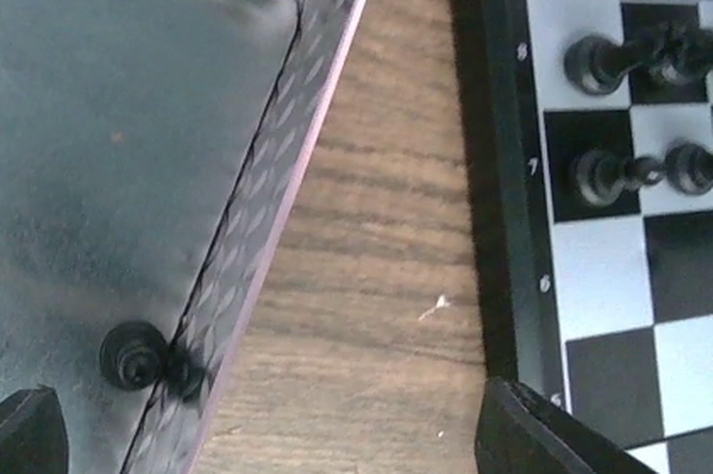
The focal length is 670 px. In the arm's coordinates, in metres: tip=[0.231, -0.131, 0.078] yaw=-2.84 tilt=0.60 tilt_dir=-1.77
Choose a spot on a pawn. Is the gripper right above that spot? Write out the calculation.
Pawn: at (603, 176)
Going straight down, the gripper lands at: (222, 383)
Offset right in the image ≈ 0.108 m
Offset up in the image ≈ 0.042 m
Image right, in the arm's axes = (cos(yaw), sin(yaw)) = (cos(-2.84), sin(-2.84)) = (-0.955, -0.297)
Image up, in the arm's axes = (-sin(yaw), cos(yaw)) = (0.297, -0.955)
Move = offset right * image right + offset up * image up = 0.108 * (-0.955, -0.297) + 0.042 * (0.297, -0.955) = (-0.091, -0.072) m
Goal = tip + move = (0.231, -0.131) + (-0.091, -0.072) = (0.140, -0.203) m
Length of the move = sqrt((-0.091)^2 + (-0.072)^2) = 0.116 m
Lined up (within 0.02 m)? 0.116 >= 0.02, so no
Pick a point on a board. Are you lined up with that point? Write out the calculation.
Board: at (647, 308)
Going straight down, the gripper lands at: (222, 383)
Offset right in the image ≈ 0.131 m
Offset up in the image ≈ 0.005 m
Image right, in the arm's axes = (cos(yaw), sin(yaw)) = (cos(-2.84), sin(-2.84)) = (-0.955, -0.297)
Image up, in the arm's axes = (-sin(yaw), cos(yaw)) = (0.297, -0.955)
Move = offset right * image right + offset up * image up = 0.131 * (-0.955, -0.297) + 0.005 * (0.297, -0.955) = (-0.124, -0.044) m
Goal = tip + move = (0.231, -0.131) + (-0.124, -0.044) = (0.107, -0.175) m
Length of the move = sqrt((-0.124)^2 + (-0.044)^2) = 0.132 m
Lined up (within 0.02 m)? 0.132 >= 0.02, so no
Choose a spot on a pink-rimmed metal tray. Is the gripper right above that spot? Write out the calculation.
Pink-rimmed metal tray: at (43, 12)
Going straight down, the gripper lands at: (222, 383)
Offset right in the image ≈ -0.034 m
Offset up in the image ≈ 0.081 m
Image right, in the arm's axes = (cos(yaw), sin(yaw)) = (cos(-2.84), sin(-2.84)) = (-0.955, -0.297)
Image up, in the arm's axes = (-sin(yaw), cos(yaw)) = (0.297, -0.955)
Move = offset right * image right + offset up * image up = -0.034 * (-0.955, -0.297) + 0.081 * (0.297, -0.955) = (0.057, -0.067) m
Goal = tip + move = (0.231, -0.131) + (0.057, -0.067) = (0.288, -0.198) m
Length of the move = sqrt(0.057^2 + (-0.067)^2) = 0.088 m
Lined up (within 0.02 m)? 0.088 >= 0.02, so no
